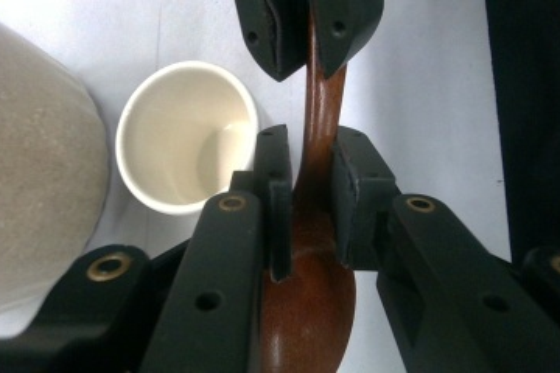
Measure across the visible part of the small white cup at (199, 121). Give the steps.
True size ≈ 6.4 cm
Endpoints: (130, 191), (240, 81)
Size in the image = √((240 - 130)² + (191 - 81)²) = 156 px
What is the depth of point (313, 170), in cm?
10.0
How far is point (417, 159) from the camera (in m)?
0.181
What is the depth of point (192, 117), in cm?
17.6
